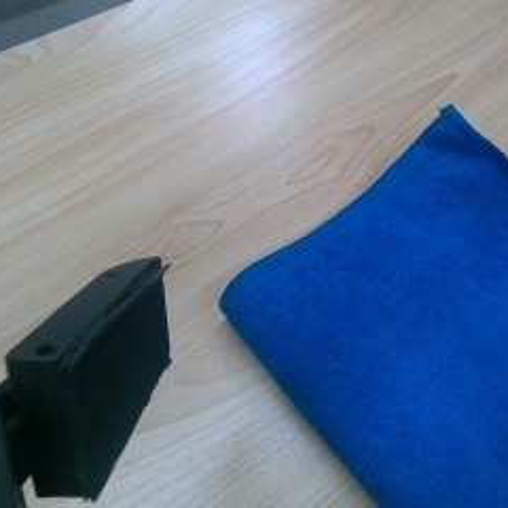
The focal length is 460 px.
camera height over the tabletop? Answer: 174 mm
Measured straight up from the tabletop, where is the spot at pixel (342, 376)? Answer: 16 mm
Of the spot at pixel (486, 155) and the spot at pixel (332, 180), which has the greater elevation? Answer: the spot at pixel (486, 155)
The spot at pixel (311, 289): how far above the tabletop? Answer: 17 mm
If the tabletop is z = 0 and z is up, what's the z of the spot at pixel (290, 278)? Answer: 21 mm
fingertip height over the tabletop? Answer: 74 mm
